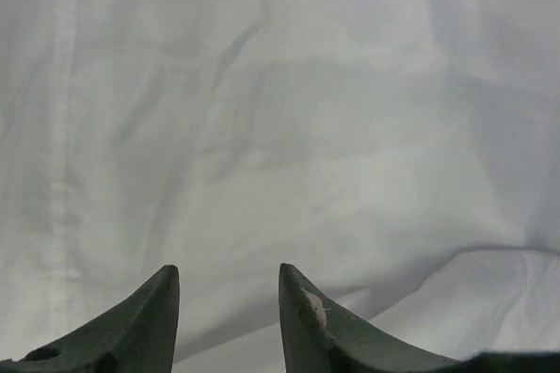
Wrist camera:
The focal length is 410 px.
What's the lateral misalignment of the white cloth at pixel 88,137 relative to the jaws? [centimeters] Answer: 6.6 cm to the left.
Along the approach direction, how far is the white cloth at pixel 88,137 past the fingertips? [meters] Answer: 0.074 m.
